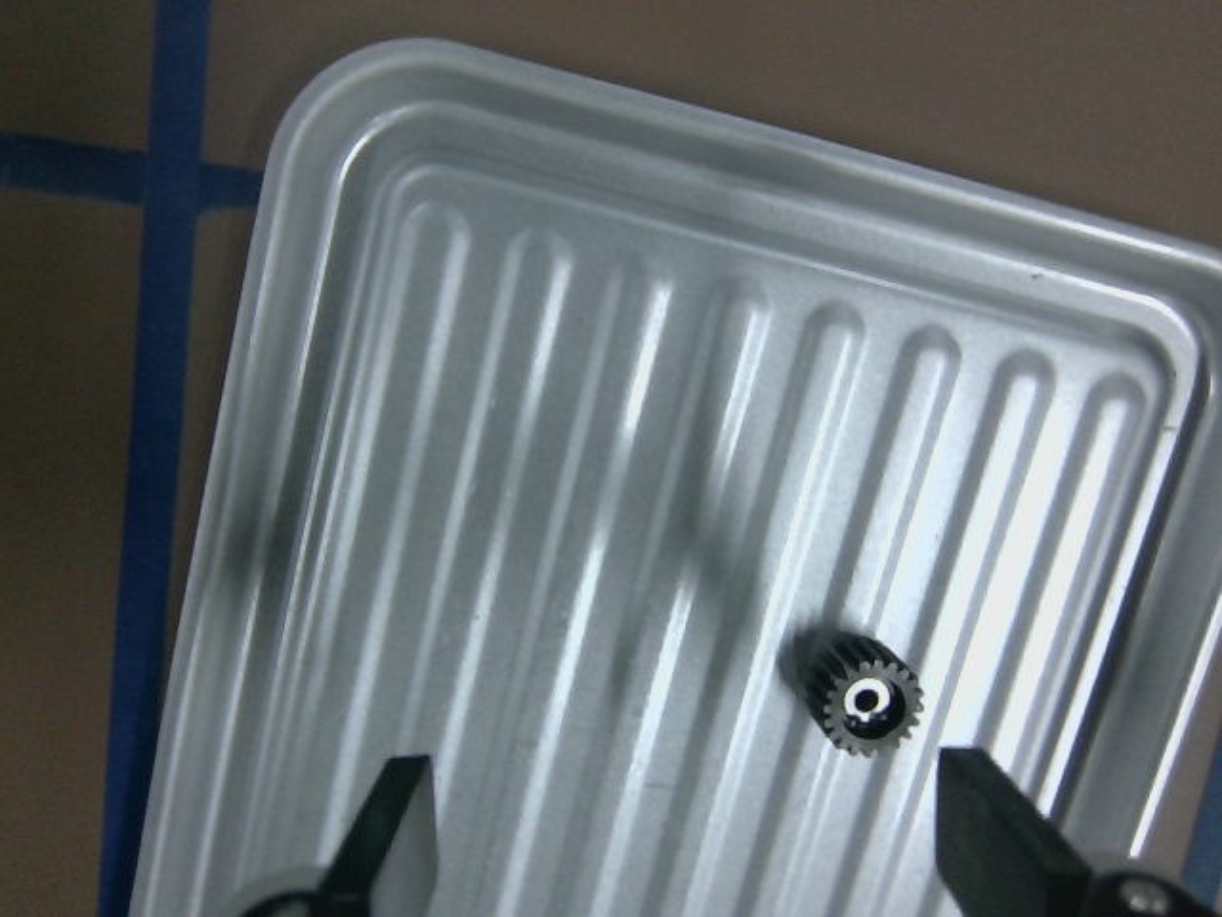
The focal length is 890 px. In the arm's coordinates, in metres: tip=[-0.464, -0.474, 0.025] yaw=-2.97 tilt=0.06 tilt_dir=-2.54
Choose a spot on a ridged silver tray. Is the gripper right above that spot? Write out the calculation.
Ridged silver tray: pixel (478, 480)
Where the gripper would land: (664, 723)
Error right in the picture ≈ -0.036 m
Error up in the picture ≈ 0.053 m
Picture right, in the arm's axes = (cos(yaw), sin(yaw)) = (cos(-2.97), sin(-2.97)) = (-0.985, -0.171)
Picture up, in the arm's axes = (-sin(yaw), cos(yaw)) = (0.171, -0.985)
Move = error right * picture right + error up * picture up = -0.036 * (-0.985, -0.171) + 0.053 * (0.171, -0.985) = (0.045, -0.046) m
New position = tip + move = (-0.464, -0.474) + (0.045, -0.046) = (-0.419, -0.520) m
Length of the move = sqrt(0.045^2 + (-0.046)^2) = 0.064 m
Lined up (within 0.02 m)? 0.064 >= 0.02, so no
